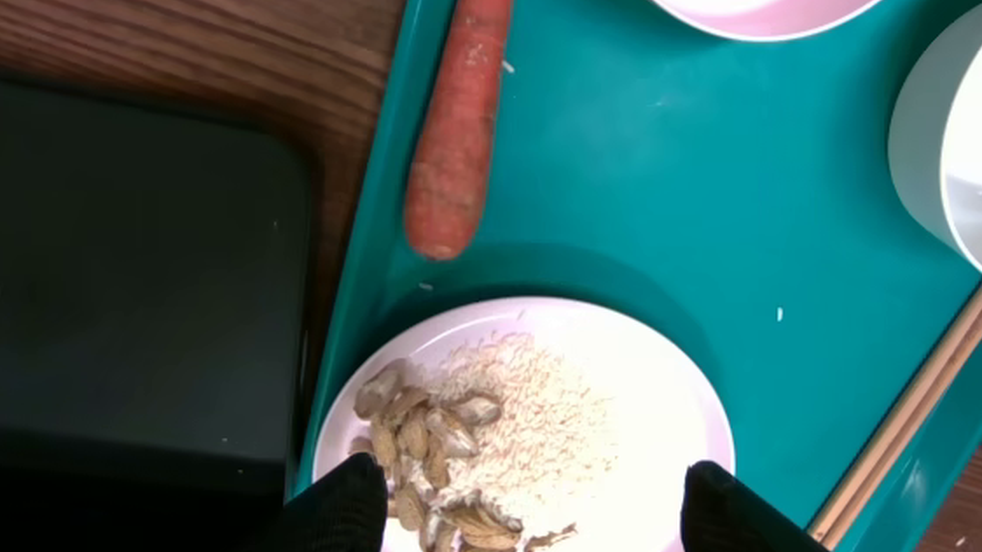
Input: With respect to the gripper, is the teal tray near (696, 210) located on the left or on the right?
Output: right
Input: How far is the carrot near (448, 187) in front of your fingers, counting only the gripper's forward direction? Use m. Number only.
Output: 0.124
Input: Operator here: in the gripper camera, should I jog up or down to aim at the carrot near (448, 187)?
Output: up
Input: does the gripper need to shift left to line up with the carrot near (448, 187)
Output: yes
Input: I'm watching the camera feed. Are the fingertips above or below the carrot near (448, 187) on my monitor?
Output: below
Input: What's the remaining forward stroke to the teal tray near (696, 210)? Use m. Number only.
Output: 0.156
